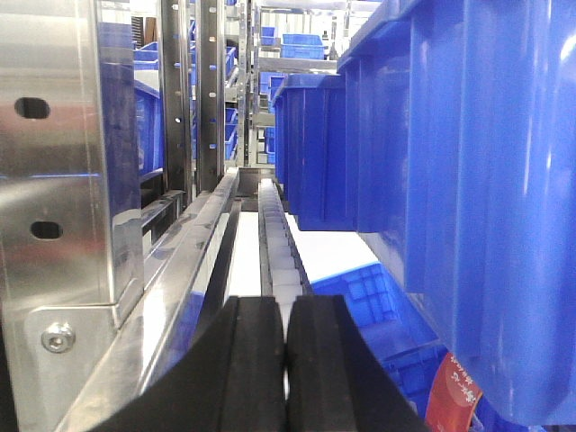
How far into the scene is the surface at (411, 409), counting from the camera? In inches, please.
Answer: 2.8
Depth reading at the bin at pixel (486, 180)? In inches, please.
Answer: 7.3
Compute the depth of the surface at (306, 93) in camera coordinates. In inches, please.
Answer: 21.4
